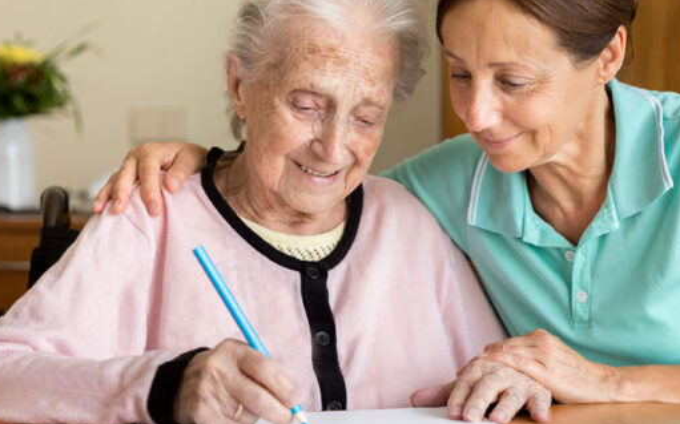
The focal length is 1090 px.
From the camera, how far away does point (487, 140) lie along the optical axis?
1381 mm

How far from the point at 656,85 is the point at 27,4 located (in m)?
2.05

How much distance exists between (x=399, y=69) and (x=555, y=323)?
40 centimetres

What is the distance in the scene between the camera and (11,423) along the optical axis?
43.4 inches

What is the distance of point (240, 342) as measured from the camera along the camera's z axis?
103 centimetres

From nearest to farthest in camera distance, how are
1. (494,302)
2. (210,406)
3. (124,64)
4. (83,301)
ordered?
(210,406), (83,301), (494,302), (124,64)

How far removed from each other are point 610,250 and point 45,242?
0.80 meters

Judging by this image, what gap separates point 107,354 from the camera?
1.30 meters

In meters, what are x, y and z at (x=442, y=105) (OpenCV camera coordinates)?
(0.23, -0.23, 2.39)

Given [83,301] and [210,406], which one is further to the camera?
[83,301]

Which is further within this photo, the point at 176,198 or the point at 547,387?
the point at 176,198

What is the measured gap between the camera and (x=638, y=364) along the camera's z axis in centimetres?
140

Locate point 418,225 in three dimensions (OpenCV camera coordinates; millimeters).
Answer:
(112, 19, 1549)

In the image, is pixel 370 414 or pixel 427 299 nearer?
pixel 370 414

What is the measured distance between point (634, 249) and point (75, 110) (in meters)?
2.21

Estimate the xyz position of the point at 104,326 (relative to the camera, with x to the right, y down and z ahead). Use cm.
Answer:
(-28, 14, 130)

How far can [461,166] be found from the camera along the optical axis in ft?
5.28

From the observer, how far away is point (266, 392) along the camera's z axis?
39.0 inches

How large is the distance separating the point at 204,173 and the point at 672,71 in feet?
3.64

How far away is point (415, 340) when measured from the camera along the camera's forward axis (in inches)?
57.9

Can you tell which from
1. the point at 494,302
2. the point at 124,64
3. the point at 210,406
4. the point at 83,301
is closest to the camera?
the point at 210,406

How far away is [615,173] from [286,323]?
18.4 inches

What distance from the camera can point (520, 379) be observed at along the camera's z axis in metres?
1.13
